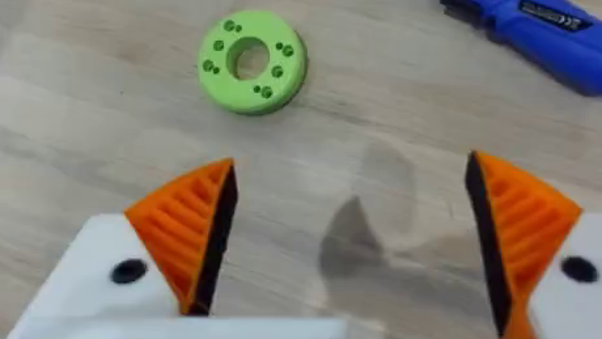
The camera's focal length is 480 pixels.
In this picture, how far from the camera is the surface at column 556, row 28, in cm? 32.4 cm
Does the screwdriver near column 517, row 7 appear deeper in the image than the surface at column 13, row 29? no
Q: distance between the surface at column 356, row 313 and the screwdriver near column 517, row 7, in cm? 26.0 cm
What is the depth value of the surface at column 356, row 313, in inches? 14.7 in
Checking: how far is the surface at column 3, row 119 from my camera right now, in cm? 47.0 cm
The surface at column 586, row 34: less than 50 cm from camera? yes
